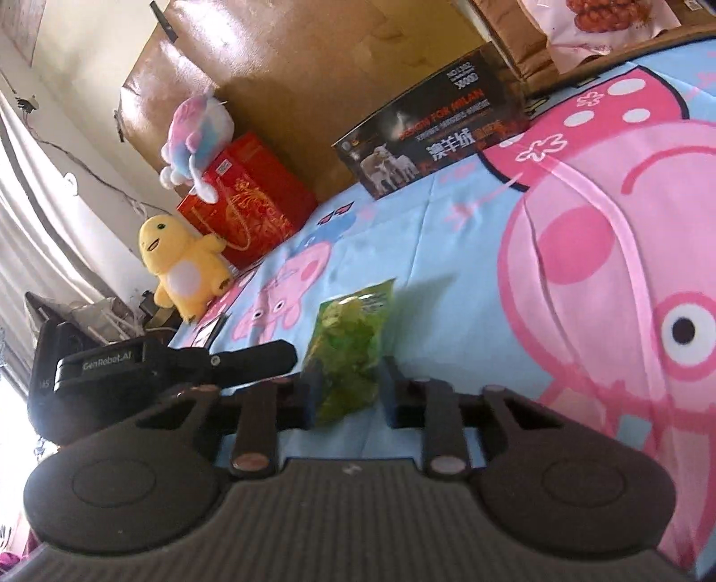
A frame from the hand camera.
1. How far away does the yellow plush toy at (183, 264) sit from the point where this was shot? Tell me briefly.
Its depth is about 57.1 cm.
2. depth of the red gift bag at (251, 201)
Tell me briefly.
54.2 cm from the camera.
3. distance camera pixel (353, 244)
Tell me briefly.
31.3 cm.
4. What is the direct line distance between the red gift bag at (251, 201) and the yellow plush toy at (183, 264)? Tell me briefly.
Somewhere around 17.9 cm.
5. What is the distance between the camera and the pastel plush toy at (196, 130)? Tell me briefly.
Its depth is about 46.1 cm.
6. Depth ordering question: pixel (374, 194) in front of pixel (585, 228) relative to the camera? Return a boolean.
false
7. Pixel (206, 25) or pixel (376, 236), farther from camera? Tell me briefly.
I think pixel (206, 25).
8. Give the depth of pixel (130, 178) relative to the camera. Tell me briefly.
About 74.2 cm.
